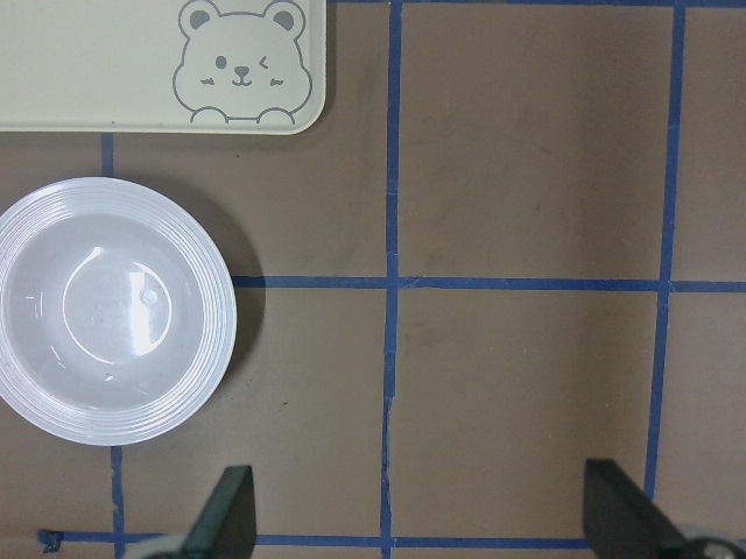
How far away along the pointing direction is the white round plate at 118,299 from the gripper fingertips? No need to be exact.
~12 in.

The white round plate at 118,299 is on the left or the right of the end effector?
Left.

